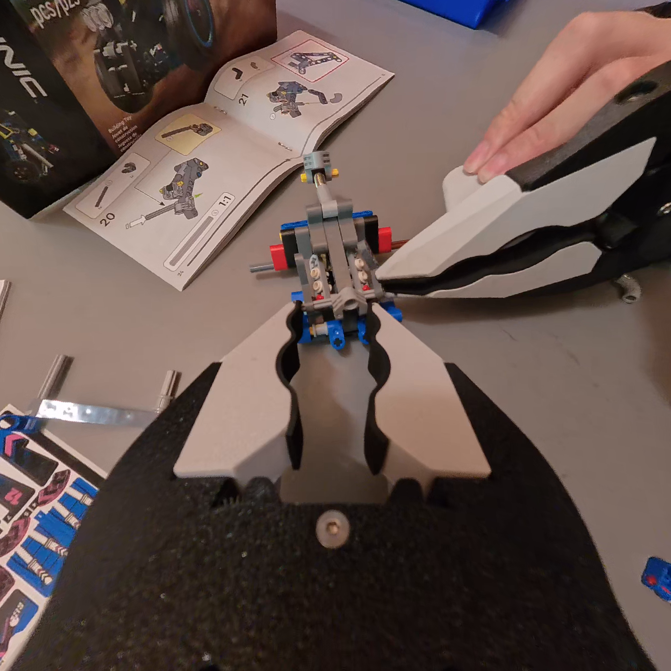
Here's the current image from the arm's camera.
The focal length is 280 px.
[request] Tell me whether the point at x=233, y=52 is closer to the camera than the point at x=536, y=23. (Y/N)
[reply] Y.
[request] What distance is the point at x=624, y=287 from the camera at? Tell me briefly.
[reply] The distance from the camera to the point at x=624, y=287 is 18.9 centimeters.
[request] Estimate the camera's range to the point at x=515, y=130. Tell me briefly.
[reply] The distance between the lens and the point at x=515, y=130 is 11.8 centimeters.
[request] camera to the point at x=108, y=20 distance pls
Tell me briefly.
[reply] The camera is separated from the point at x=108, y=20 by 15.2 centimeters.
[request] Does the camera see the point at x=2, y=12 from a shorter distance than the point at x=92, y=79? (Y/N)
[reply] Y.
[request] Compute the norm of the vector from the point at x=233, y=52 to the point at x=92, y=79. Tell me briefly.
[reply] The distance of the point at x=233, y=52 from the point at x=92, y=79 is about 11.9 centimeters.
